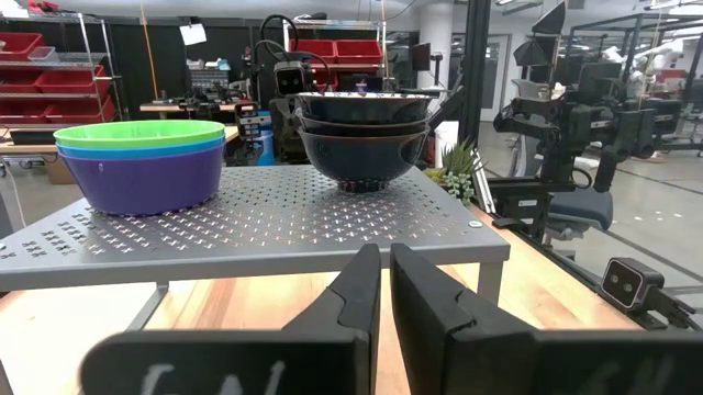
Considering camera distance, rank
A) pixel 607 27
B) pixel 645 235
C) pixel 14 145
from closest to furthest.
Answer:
pixel 14 145 < pixel 645 235 < pixel 607 27

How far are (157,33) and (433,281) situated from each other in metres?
5.018

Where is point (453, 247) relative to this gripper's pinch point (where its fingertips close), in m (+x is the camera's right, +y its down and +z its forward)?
(0.050, 0.009, 0.106)

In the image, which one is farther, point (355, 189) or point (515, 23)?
point (515, 23)

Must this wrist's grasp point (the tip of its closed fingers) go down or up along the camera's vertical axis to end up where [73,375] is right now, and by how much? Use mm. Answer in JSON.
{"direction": "down", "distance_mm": 132}

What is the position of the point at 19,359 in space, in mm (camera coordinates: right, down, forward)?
(-302, 143, 318)

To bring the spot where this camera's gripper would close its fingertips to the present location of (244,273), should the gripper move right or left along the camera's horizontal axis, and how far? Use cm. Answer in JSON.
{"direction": "left", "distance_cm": 7.4}

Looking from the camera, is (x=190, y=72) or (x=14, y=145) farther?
(x=190, y=72)

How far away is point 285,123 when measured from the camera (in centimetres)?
54.8

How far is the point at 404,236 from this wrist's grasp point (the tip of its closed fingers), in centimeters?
12.3

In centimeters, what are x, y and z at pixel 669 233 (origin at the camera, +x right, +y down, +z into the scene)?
(233.4, 24.0, 260.6)

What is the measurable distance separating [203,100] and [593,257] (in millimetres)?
3482

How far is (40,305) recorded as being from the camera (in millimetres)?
389

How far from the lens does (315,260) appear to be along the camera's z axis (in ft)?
0.682

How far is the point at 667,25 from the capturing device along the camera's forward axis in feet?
11.797

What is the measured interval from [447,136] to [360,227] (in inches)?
22.70

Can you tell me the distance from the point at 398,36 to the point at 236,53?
1.975 meters

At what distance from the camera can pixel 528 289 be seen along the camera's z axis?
43.8 cm

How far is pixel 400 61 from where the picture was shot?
171.36 inches

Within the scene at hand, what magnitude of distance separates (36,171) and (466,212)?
525.4 centimetres

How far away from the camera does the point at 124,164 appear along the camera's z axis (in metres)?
0.238

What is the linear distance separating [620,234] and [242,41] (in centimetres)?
428.6

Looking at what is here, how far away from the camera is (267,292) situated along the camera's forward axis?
0.431 metres

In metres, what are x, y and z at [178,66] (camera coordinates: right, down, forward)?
(-2.098, -1.604, 4.205)

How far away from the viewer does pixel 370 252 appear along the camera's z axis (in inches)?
3.82

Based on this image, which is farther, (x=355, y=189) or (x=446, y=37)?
(x=446, y=37)

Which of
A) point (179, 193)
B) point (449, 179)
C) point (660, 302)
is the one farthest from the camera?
point (449, 179)
